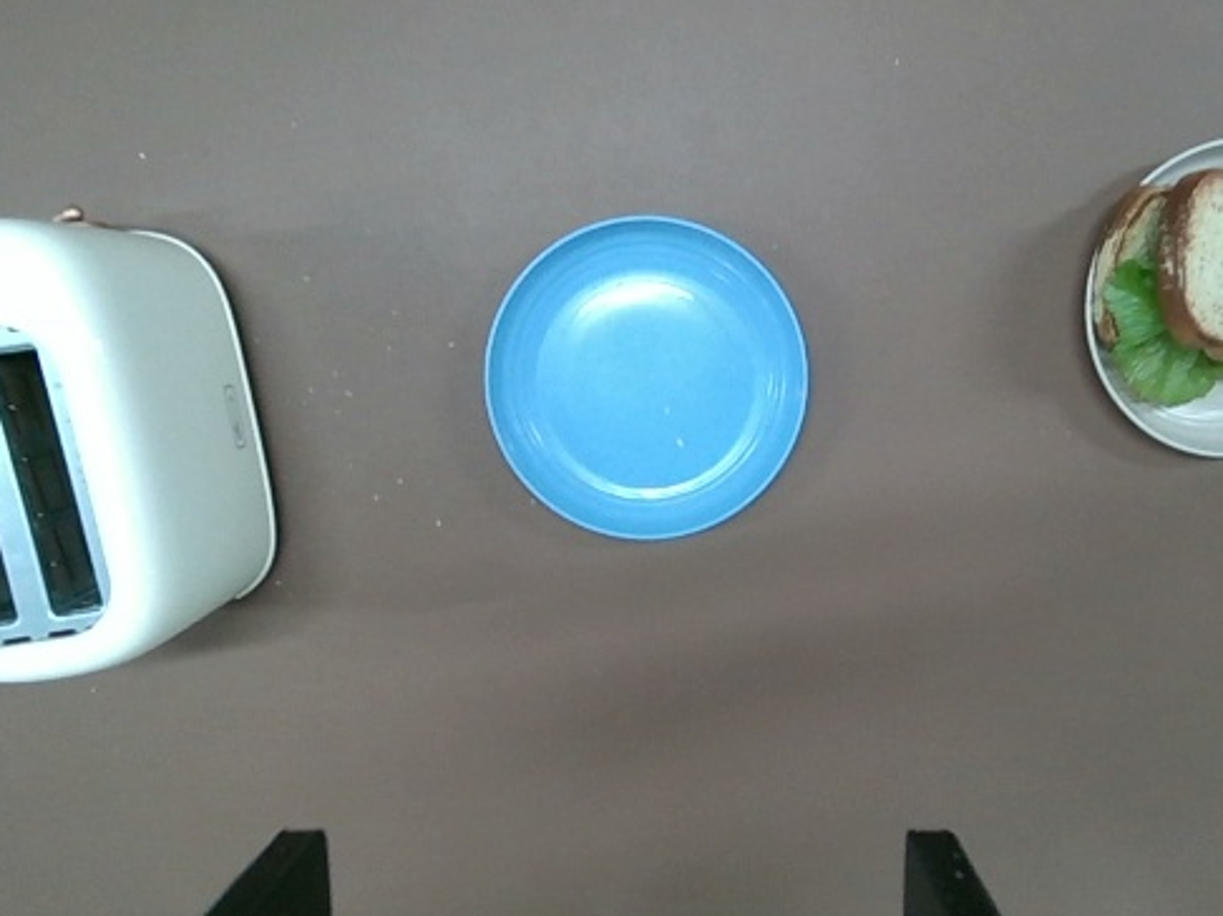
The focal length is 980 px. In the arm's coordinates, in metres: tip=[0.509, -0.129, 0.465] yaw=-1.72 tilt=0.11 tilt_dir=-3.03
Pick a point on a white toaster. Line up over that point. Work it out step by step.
White toaster: pixel (74, 489)
Where the gripper would land: (645, 437)
Error right in the picture ≈ -0.271 m
Error up in the picture ≈ 0.006 m (measured in the arm's xy plane; from this camera angle, the point appears below the landing spot)
Picture right, in the arm's axes = (cos(yaw), sin(yaw)) = (cos(-1.72), sin(-1.72)) = (-0.149, -0.989)
Picture up, in the arm's axes = (-sin(yaw), cos(yaw)) = (0.989, -0.149)
Move = error right · picture right + error up · picture up = -0.271 · (-0.149, -0.989) + 0.006 · (0.989, -0.149) = (0.046, 0.267) m
New position = tip + move = (0.509, -0.129) + (0.046, 0.267) = (0.555, 0.138) m
Distance to move = √(0.046² + 0.267²) = 0.271 m
Lined up to begin with (within 0.02 m)? 0.271 ≥ 0.02, so no
